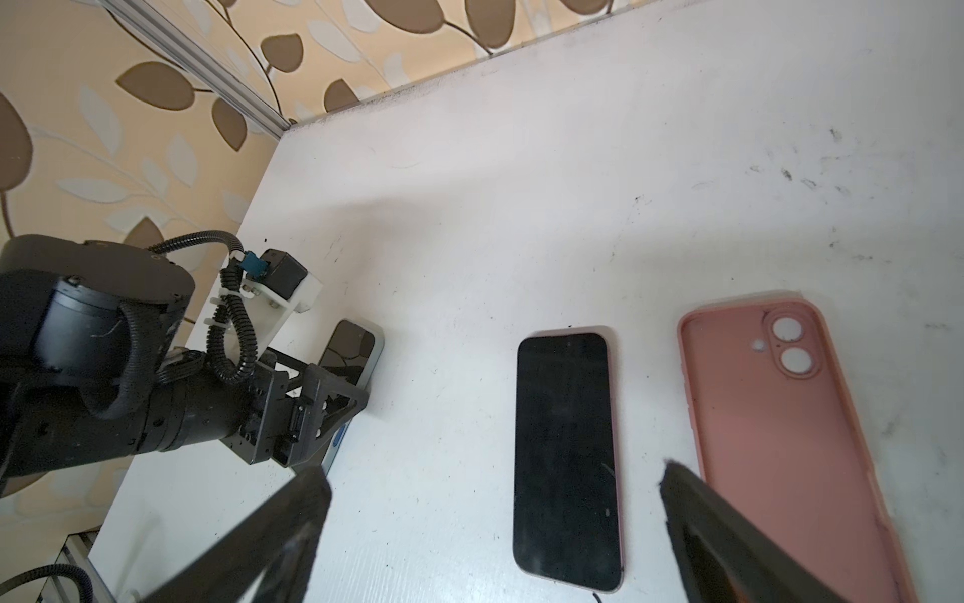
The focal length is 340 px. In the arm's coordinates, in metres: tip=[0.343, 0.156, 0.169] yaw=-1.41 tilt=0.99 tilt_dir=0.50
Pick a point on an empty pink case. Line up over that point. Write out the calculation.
Empty pink case: pixel (772, 443)
Going straight down, the gripper lands at: (597, 479)
Gap right in the image: about 0.097 m
Gap up in the image: about 0.019 m
Image right, in the arm's axes = (cos(yaw), sin(yaw)) = (cos(-1.41), sin(-1.41)) = (0.160, -0.987)
Image up, in the arm's axes = (-sin(yaw), cos(yaw)) = (0.987, 0.160)
Move = gap right * image right + gap up * image up = 0.097 * (0.160, -0.987) + 0.019 * (0.987, 0.160) = (0.034, -0.093) m
New position = tip + move = (0.343, 0.156) + (0.034, -0.093) = (0.377, 0.063) m
Distance to move = sqrt(0.034^2 + (-0.093)^2) = 0.099 m
Lined up to begin with (within 0.02 m)? 0.099 >= 0.02, so no
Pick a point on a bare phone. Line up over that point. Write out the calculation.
Bare phone: pixel (566, 454)
Going straight down, the gripper lands at: (597, 479)
Gap right in the image: about -0.019 m
Gap up in the image: about 0.014 m
Image right, in the arm's axes = (cos(yaw), sin(yaw)) = (cos(-1.41), sin(-1.41)) = (0.160, -0.987)
Image up, in the arm's axes = (-sin(yaw), cos(yaw)) = (0.987, 0.160)
Move = gap right * image right + gap up * image up = -0.019 * (0.160, -0.987) + 0.014 * (0.987, 0.160) = (0.011, 0.021) m
New position = tip + move = (0.343, 0.156) + (0.011, 0.021) = (0.354, 0.177) m
Distance to move = sqrt(0.011^2 + 0.021^2) = 0.024 m
Lined up to begin with (within 0.02 m)? 0.024 >= 0.02, so no
